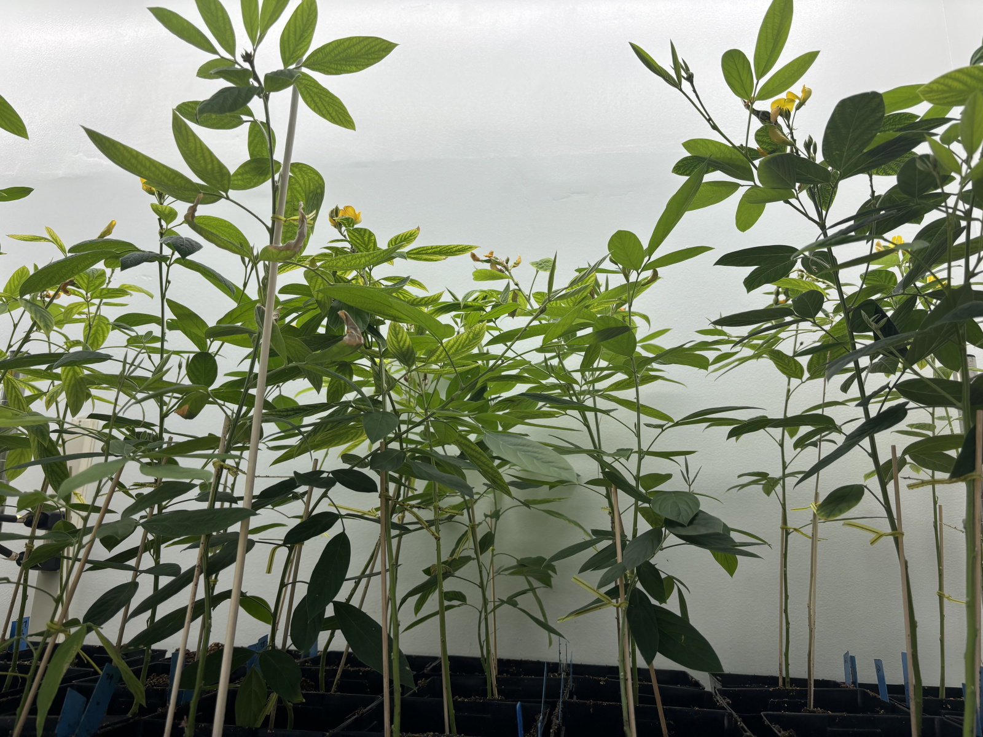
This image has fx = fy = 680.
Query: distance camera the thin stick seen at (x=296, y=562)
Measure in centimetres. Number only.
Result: 71.1
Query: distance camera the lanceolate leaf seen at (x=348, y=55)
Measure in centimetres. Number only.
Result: 45.9
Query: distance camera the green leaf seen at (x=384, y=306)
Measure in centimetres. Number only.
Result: 42.1
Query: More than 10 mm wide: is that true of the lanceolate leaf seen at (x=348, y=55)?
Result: yes
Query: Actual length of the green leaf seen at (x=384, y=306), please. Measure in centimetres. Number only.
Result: 7.9
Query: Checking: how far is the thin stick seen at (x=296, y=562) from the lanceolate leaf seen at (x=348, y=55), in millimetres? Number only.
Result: 498
